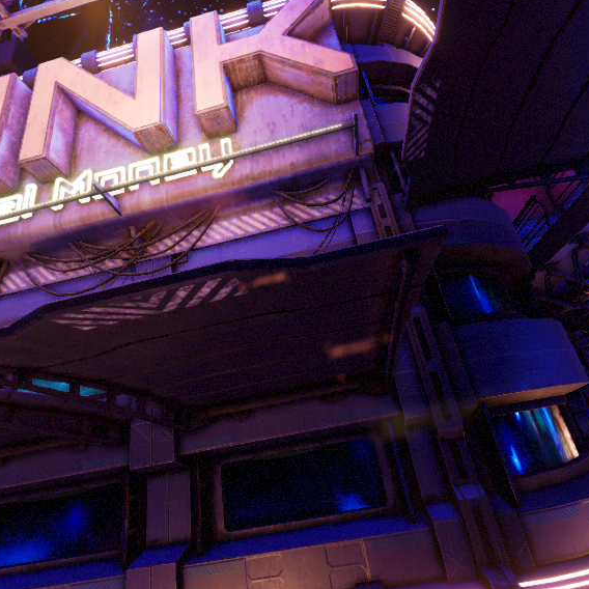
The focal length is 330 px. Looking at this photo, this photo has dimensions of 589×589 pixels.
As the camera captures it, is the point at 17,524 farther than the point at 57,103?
No

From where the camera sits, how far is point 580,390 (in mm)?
7647

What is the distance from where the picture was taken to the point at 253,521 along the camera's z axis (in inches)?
236

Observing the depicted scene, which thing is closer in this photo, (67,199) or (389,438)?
(389,438)

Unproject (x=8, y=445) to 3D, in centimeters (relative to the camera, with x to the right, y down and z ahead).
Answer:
(-557, 296, 654)

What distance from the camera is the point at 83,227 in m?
7.45

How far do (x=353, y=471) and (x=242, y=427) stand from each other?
2.22 m

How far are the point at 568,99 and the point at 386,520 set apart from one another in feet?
23.8

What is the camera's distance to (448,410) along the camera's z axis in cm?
524

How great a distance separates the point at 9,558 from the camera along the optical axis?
258 inches

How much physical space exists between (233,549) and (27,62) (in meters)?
22.0

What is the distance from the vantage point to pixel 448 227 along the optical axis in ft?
22.7

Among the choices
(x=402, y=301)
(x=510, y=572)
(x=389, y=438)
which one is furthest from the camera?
(x=389, y=438)

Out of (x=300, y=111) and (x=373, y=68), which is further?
(x=373, y=68)

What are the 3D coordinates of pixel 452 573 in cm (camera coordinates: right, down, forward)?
(227, 402, 451)

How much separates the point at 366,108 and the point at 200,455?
28.5 feet

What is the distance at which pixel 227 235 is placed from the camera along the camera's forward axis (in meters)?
7.46

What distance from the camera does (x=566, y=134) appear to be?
18.7 feet

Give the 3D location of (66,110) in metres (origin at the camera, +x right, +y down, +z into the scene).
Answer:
(-5.48, -4.42, 8.42)

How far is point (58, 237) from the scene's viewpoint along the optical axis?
760cm

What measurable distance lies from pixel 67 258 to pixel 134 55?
6.24 m

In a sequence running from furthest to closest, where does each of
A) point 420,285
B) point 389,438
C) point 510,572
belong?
point 389,438 → point 510,572 → point 420,285

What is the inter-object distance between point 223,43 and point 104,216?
4.96 m
